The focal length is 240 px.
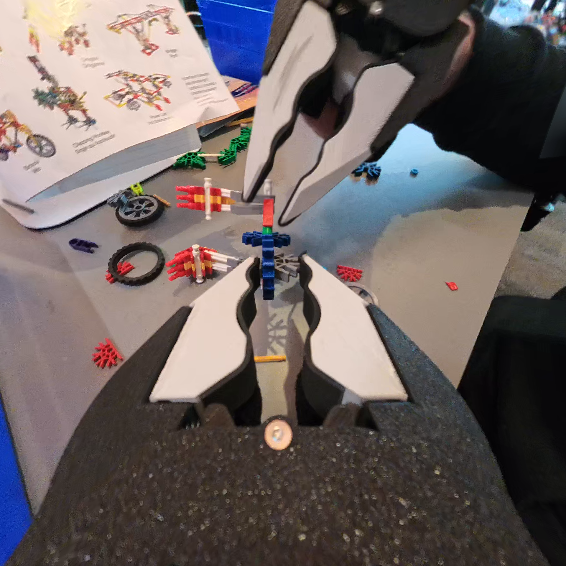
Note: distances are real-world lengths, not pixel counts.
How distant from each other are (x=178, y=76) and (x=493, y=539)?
0.283 metres

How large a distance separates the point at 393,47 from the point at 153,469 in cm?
19.6

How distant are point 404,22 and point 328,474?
187 mm

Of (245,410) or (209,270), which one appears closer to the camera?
(245,410)

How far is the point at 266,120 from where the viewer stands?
0.130 metres

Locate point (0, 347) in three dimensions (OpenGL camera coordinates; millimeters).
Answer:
(-204, -46, -171)

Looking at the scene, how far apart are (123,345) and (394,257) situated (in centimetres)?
24.4

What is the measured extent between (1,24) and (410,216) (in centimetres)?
34.3

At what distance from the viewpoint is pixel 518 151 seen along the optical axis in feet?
0.837

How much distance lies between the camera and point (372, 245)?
239 millimetres

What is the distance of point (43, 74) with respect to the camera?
14.9 centimetres

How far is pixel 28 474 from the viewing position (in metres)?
0.132

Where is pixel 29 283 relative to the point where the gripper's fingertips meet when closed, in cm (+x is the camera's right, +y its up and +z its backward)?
(-21.6, -1.6, -5.0)

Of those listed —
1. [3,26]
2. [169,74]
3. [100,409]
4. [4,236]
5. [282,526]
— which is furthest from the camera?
[4,236]

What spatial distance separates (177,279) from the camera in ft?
0.685

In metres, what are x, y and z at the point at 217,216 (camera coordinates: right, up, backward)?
(-0.070, 0.071, -0.256)

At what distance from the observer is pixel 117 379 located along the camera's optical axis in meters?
0.067

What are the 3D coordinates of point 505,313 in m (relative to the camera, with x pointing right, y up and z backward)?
(0.288, -0.040, -0.308)

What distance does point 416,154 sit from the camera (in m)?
0.340

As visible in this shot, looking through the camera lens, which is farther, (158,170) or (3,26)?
(158,170)

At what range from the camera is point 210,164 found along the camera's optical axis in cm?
31.1

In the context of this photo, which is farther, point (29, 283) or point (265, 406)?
point (29, 283)

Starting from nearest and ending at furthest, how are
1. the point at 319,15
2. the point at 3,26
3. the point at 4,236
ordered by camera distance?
1. the point at 319,15
2. the point at 3,26
3. the point at 4,236

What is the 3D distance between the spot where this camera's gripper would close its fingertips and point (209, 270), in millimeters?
82

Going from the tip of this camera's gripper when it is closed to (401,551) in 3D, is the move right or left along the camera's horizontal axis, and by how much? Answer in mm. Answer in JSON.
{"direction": "right", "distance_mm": 18}

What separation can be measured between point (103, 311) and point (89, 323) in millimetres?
12

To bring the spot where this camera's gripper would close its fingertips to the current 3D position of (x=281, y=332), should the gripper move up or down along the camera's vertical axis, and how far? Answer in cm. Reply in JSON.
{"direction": "down", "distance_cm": 5.4}
